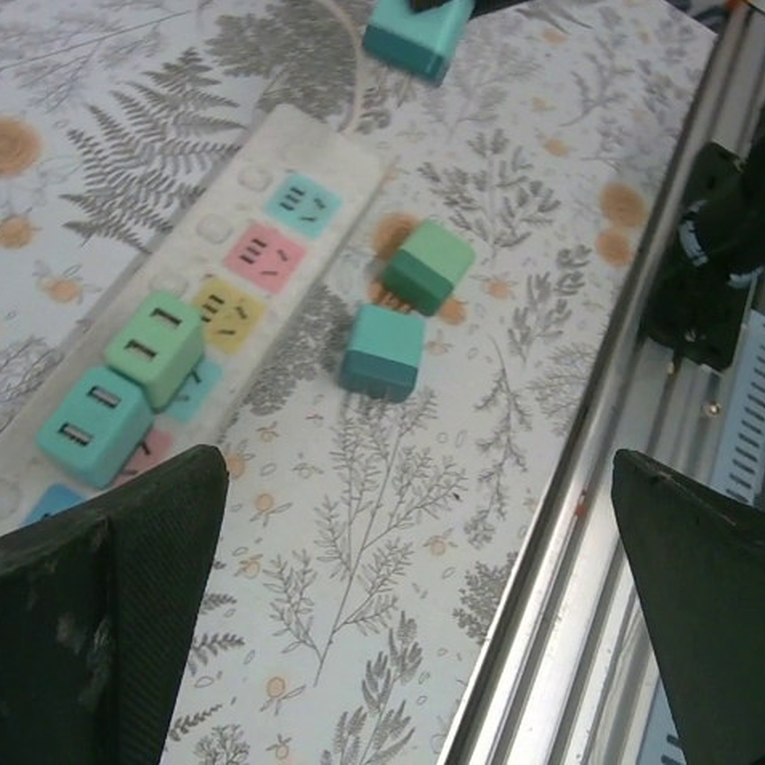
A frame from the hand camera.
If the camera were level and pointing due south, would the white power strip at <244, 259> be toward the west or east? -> east
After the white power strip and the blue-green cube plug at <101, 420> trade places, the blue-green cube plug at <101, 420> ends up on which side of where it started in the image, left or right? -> right
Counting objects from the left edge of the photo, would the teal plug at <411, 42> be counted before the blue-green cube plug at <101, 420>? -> no
